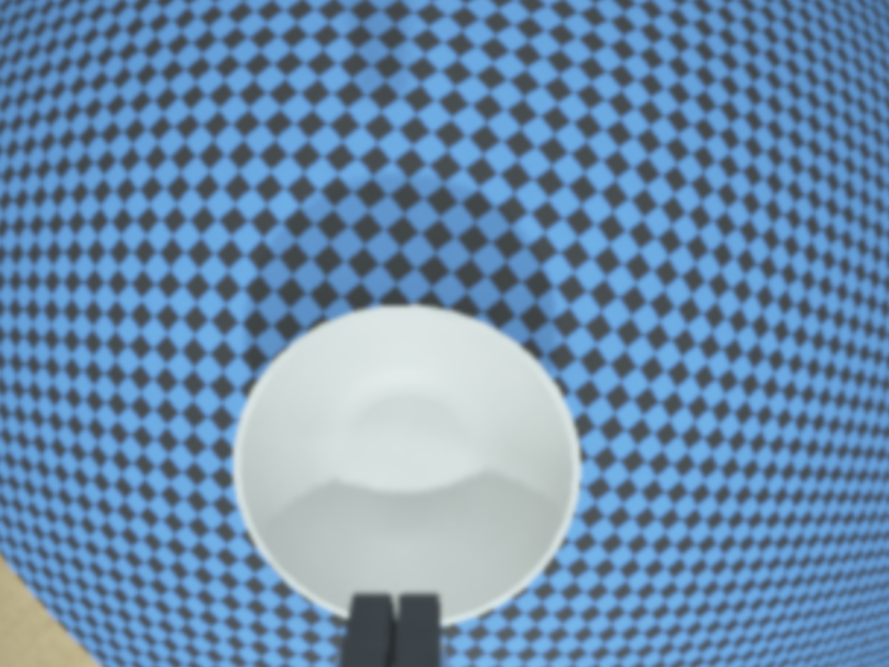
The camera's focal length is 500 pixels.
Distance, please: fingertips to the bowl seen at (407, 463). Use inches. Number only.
4.8

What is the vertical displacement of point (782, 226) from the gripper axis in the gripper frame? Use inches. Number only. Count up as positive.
4.0

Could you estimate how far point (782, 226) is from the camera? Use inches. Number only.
8.1

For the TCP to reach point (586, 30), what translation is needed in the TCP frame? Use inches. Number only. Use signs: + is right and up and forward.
(3.2, 7.5, 5.7)

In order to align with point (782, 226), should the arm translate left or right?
right

